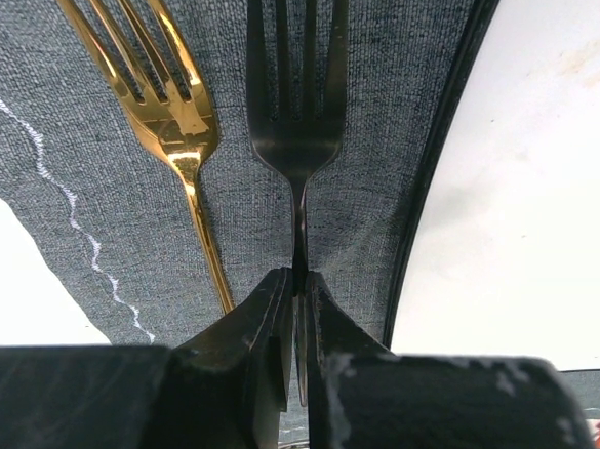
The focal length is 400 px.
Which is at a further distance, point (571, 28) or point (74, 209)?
point (74, 209)

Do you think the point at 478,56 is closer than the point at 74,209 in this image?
Yes

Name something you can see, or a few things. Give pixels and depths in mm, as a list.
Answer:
- dark fork (297,143): 113 mm
- plate (523,188): 123 mm
- gold fork (180,111): 108 mm
- placemat (374,229): 144 mm

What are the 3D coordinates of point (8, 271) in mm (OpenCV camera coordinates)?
(-114, 18, 159)

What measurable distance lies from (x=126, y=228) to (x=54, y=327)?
87mm

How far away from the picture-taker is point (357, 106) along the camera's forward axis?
10.9 cm

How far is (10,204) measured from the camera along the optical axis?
133 millimetres

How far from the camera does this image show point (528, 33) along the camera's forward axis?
0.285 ft

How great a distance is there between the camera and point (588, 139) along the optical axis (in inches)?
4.36

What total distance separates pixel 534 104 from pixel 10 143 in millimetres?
143

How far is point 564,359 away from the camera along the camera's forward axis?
0.202m

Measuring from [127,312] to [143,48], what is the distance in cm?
12.4

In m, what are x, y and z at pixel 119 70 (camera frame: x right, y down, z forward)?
(-0.044, -0.038, 0.099)

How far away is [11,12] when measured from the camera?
9.1 cm

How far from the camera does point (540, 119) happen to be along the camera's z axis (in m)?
0.104

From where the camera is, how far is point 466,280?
0.154m

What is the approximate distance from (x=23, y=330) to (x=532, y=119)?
0.227 m

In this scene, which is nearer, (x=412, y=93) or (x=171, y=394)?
(x=171, y=394)
